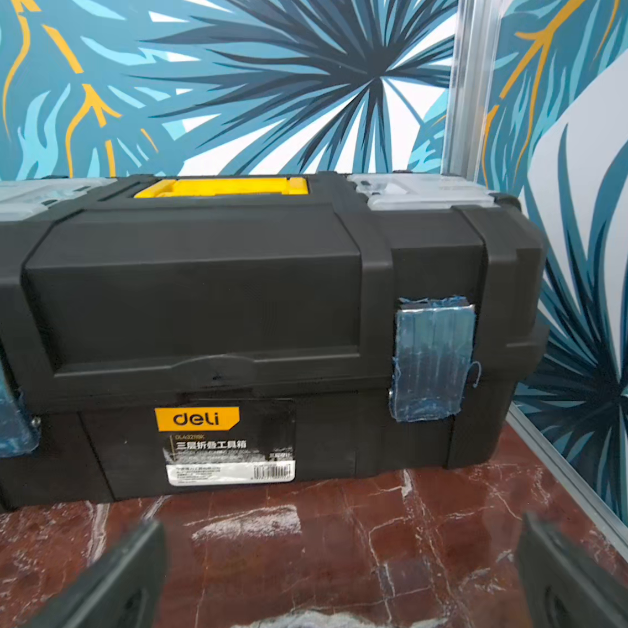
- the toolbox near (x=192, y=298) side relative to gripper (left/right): Left.
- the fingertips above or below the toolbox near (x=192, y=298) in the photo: Below.
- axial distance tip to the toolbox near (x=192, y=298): 0.121 metres.
